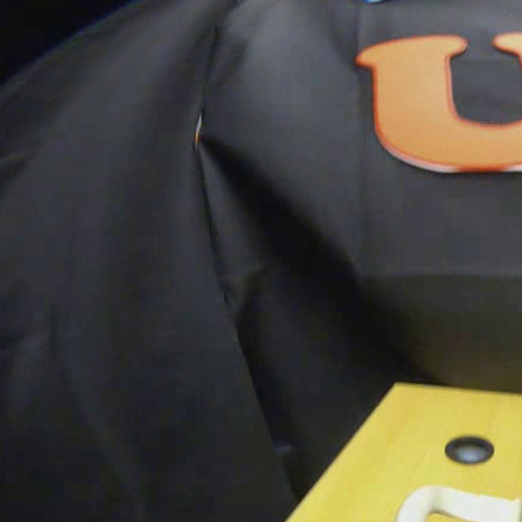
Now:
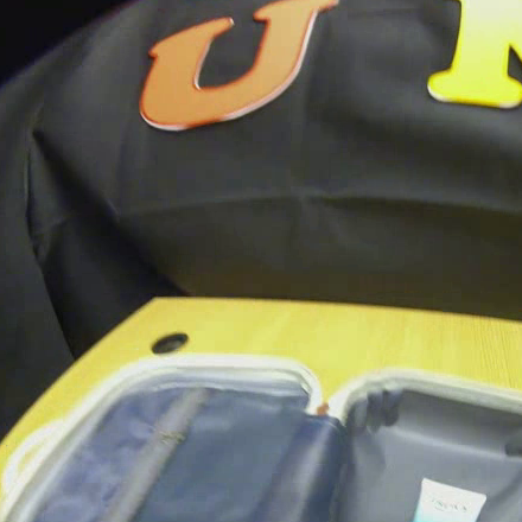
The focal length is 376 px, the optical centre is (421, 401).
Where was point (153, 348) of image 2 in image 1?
[446, 451]
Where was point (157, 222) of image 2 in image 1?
[413, 289]
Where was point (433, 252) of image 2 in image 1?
out of view
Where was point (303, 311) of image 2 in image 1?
out of view
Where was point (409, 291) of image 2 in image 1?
out of view
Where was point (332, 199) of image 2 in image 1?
out of view
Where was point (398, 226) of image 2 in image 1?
out of view
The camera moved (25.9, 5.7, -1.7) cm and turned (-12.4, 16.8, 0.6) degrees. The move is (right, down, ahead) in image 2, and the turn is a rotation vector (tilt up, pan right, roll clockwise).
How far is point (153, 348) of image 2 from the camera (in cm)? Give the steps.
Same point in image 1: (446, 451)
Lens distortion: too large to triangulate
Depth ~ 39.2 cm
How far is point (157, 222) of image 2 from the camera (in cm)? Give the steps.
Same point in image 1: (413, 289)
Lens distortion: too large to triangulate
Depth ~ 39.4 cm
